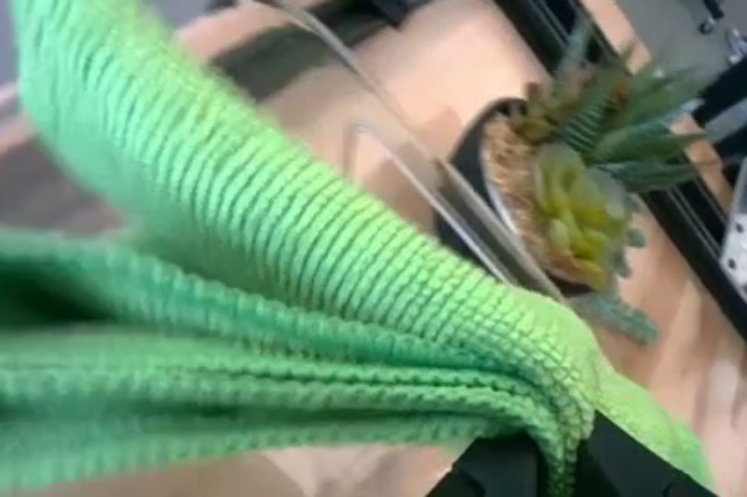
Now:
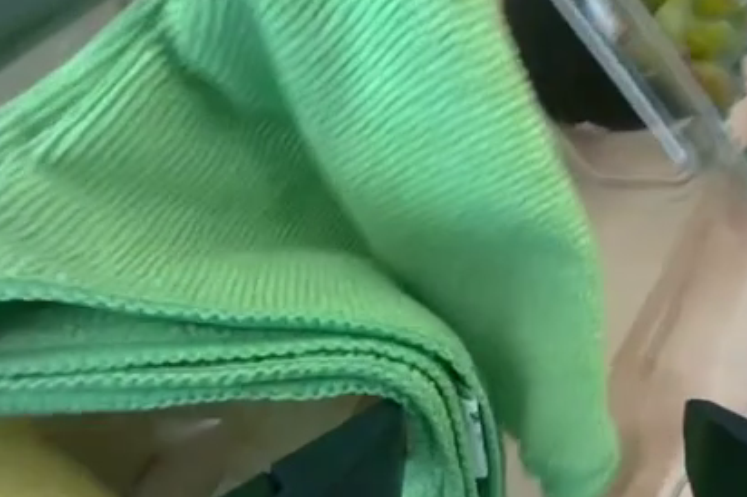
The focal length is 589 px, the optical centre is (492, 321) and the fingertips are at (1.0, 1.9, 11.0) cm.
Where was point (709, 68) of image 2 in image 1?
[589, 263]
